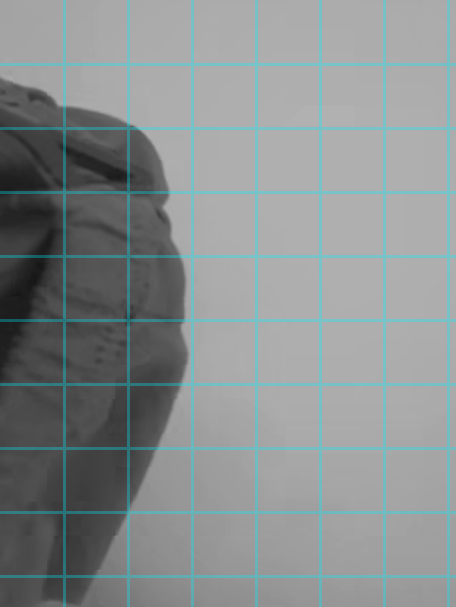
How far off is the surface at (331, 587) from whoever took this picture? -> around 0.454 meters
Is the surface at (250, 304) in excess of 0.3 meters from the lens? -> yes
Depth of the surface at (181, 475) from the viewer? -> around 0.475 meters
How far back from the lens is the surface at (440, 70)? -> around 0.403 meters
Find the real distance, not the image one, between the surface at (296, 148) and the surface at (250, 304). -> around 0.137 meters
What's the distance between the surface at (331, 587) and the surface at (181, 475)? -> around 0.138 meters
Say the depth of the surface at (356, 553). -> around 0.448 meters
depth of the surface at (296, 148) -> around 0.434 meters
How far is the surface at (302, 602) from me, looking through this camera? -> around 0.459 meters
